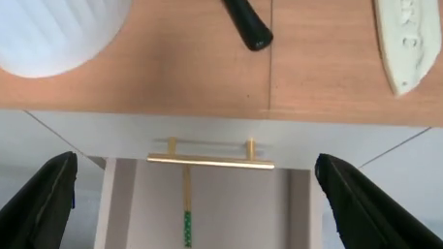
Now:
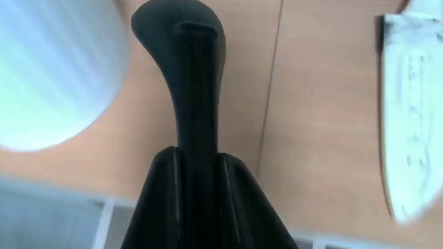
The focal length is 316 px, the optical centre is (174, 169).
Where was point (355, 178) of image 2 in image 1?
[358, 65]
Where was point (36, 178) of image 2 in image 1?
[57, 101]
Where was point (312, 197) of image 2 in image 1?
[322, 85]
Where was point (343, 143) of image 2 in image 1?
[344, 37]
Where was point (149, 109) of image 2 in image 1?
[160, 26]
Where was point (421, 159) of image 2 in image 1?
[415, 40]
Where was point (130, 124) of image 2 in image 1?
[143, 40]
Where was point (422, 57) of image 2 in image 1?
out of view
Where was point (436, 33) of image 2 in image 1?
out of view
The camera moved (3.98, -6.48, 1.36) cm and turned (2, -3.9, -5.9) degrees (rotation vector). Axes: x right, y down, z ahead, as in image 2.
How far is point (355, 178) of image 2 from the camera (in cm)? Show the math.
In image 1: (358, 65)
Lens distortion: small
Without the rotation = (358, 65) rotated by (-2, 3.9, 5.9) degrees = (396, 94)
Shift in y = 94 − 178 = -84 px
Pixels from centre = 94 − 169 = -75 px
Depth = (focal length × move down − pixels from centre × move ahead) / shift = (316 × (-6.48) − (-75) × 1.36) / (-84) = (-2047.68 − (-102)) / (-84) = -1945.68 / (-84) = 23.2 cm
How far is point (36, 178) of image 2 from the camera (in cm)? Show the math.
In image 1: (57, 101)
Lens distortion: small
Without the rotation = (57, 101) rotated by (-2, 3.9, 5.9) degrees = (88, 104)
Shift in y = 104 − 178 = -74 px
Pixels from centre = 104 − 169 = -65 px
Depth = (focal length × move down − pixels from centre × move ahead) / shift = (316 × (-6.48) − (-65) × 1.36) / (-74) = (-2047.68 − (-88.4)) / (-74) = -1959.28 / (-74) = 26.5 cm
